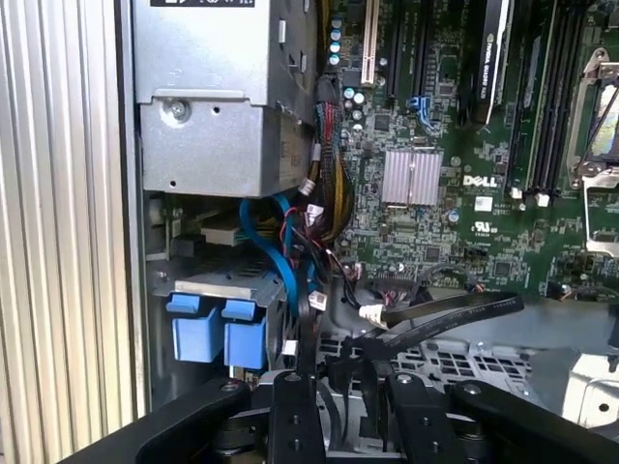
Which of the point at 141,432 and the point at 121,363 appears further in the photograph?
the point at 121,363

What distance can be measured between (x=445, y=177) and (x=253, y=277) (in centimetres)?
17.9

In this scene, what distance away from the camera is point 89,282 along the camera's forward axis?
15.73 inches

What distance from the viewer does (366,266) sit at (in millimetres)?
333

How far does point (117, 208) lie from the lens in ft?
1.248

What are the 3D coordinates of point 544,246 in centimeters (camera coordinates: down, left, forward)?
(0.9, -19.0, 30.9)

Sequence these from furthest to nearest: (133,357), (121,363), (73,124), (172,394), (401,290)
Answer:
(121,363)
(73,124)
(401,290)
(172,394)
(133,357)

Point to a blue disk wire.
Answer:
[276, 257]

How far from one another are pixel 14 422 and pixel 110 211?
30.1 centimetres

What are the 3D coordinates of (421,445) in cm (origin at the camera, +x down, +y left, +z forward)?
(4.5, -2.4, 8.2)

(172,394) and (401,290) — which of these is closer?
(172,394)

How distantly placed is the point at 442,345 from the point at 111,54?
1.342ft

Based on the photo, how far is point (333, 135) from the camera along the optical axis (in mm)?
243

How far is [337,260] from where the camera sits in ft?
1.077

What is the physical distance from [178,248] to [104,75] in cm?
23.8

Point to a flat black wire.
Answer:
(455, 315)

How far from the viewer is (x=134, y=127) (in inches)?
7.36

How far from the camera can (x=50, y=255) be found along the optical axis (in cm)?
40.1

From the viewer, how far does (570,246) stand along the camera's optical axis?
30.6 cm
